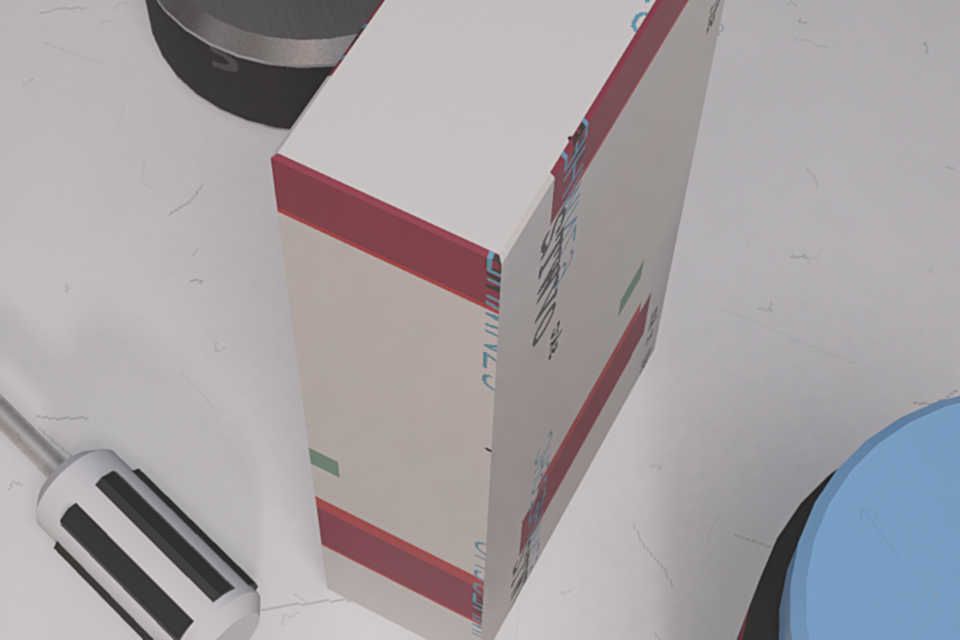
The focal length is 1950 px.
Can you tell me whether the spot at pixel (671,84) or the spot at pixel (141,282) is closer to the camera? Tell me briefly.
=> I'd say the spot at pixel (671,84).
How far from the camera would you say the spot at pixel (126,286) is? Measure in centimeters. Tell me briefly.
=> Roughly 45.2 centimetres from the viewpoint.
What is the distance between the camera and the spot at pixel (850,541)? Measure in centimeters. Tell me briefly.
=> The spot at pixel (850,541) sits about 29.1 centimetres away.
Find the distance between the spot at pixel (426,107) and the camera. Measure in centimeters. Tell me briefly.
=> Somewhere near 27.8 centimetres.
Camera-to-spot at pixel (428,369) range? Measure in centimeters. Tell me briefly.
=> Around 30.4 centimetres.
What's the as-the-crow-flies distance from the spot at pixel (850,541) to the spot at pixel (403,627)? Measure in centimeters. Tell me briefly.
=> ~14.3 centimetres
